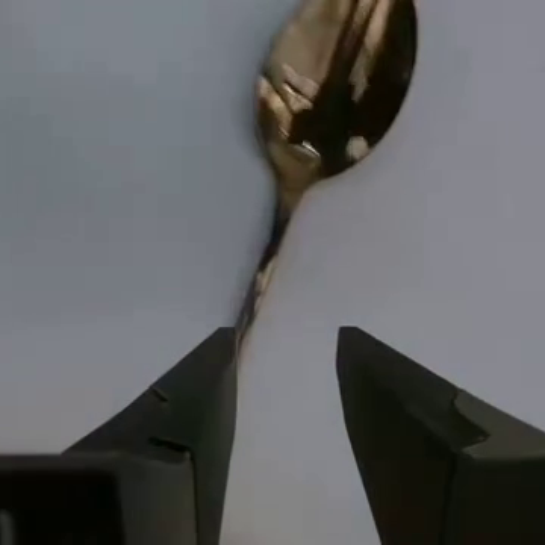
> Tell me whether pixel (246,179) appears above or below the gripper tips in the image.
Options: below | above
above
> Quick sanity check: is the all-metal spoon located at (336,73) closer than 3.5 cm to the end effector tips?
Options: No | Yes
No
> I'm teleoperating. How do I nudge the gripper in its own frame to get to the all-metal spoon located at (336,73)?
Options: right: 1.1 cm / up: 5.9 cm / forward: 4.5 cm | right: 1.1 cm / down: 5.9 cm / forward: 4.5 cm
right: 1.1 cm / up: 5.9 cm / forward: 4.5 cm
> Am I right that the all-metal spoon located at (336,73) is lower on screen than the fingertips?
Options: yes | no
no
